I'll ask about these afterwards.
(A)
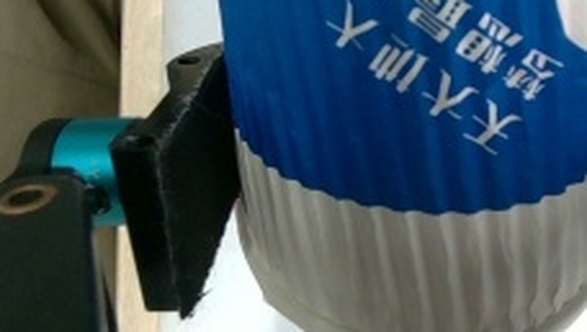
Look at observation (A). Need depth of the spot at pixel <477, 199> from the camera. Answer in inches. The spot at pixel <477, 199> sits about 3 inches away.
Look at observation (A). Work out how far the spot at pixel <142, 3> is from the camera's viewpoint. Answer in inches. Somewhere near 8 inches.
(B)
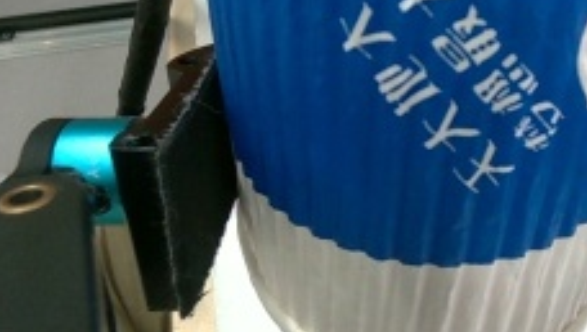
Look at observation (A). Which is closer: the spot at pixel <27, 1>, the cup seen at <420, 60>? Looks like the cup seen at <420, 60>.
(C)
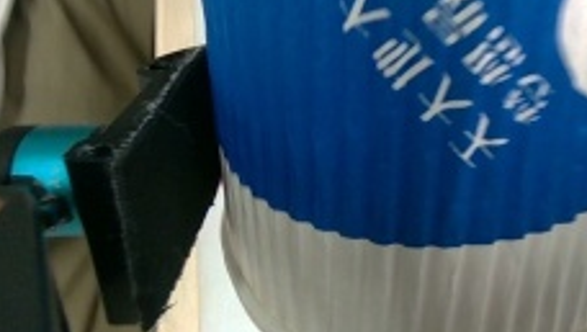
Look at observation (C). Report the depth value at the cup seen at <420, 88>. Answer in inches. Roughly 2 inches.
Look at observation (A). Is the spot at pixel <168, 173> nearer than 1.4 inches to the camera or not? No
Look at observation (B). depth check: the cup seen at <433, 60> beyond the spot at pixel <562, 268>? No
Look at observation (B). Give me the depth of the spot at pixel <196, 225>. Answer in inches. Roughly 4 inches from the viewpoint.
